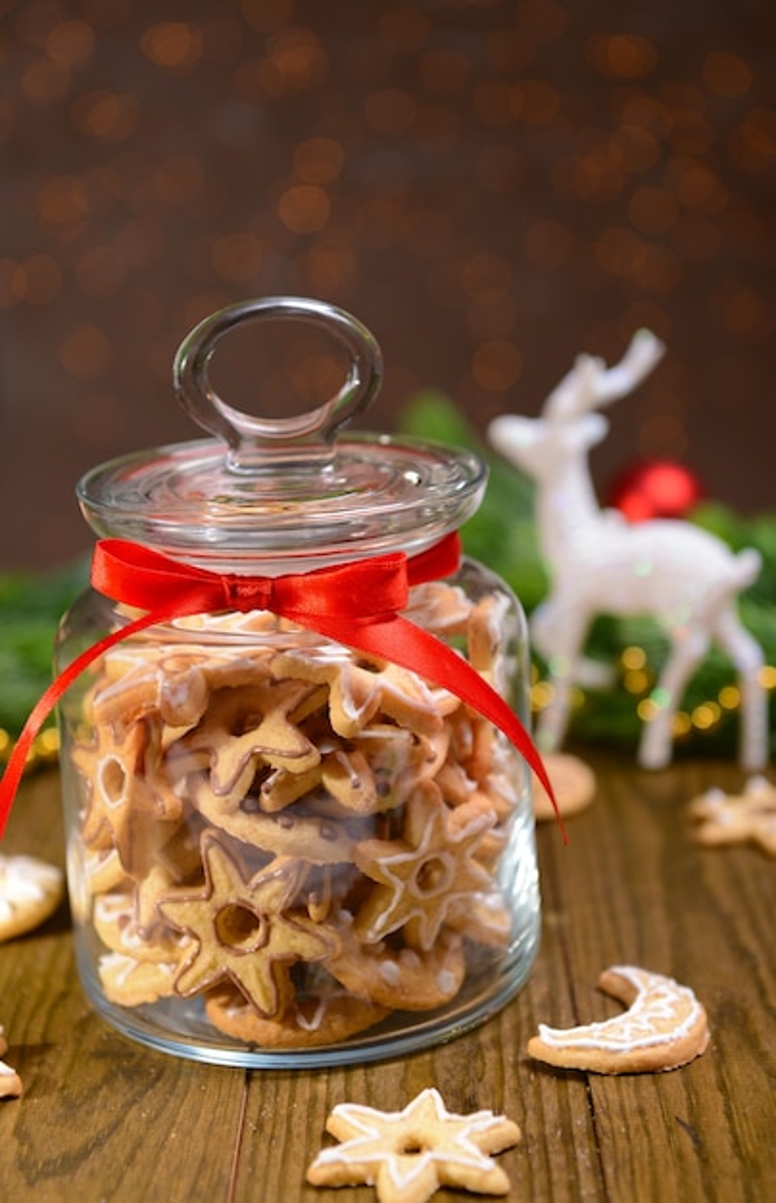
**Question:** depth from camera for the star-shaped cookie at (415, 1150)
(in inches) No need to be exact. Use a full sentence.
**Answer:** The star-shaped cookie at (415, 1150) appears at a camera distance of 22 inches.

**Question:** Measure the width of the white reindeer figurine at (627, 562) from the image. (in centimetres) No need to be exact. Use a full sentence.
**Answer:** The physical width of the white reindeer figurine at (627, 562) comes out to 7 centimetres.

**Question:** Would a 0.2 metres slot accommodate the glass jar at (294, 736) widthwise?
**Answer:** yes

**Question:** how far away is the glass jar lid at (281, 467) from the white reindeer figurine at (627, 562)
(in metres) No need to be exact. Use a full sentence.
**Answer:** The segment joining the white reindeer figurine at (627, 562) and the glass jar lid at (281, 467) has a length of 0.18 metres.

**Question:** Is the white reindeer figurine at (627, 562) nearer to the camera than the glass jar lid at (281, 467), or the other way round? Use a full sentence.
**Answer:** Of the glass jar lid at (281, 467) and the white reindeer figurine at (627, 562), the lower depth value goes to the glass jar lid.

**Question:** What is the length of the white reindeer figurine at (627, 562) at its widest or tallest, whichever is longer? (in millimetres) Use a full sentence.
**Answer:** Taking its longest dimension, the white reindeer figurine at (627, 562) measures about 123 millimetres.

